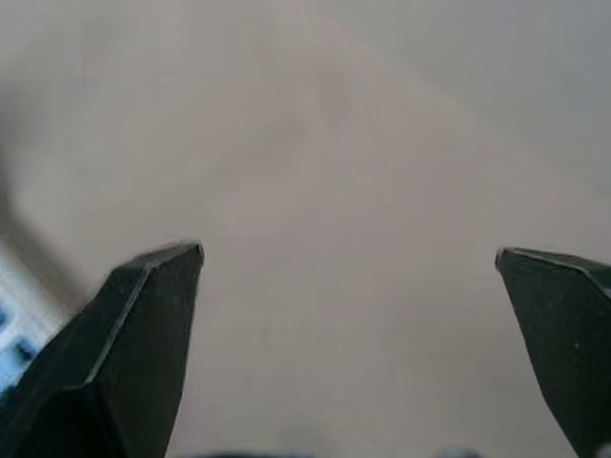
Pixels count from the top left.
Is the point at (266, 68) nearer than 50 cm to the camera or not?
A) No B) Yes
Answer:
B
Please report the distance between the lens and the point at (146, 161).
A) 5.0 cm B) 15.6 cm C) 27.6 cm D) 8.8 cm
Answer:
C
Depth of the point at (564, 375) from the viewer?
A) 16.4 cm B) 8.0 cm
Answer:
B
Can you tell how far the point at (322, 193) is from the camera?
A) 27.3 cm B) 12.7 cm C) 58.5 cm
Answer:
A
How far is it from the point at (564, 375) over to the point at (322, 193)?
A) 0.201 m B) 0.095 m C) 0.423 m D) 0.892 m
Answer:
A
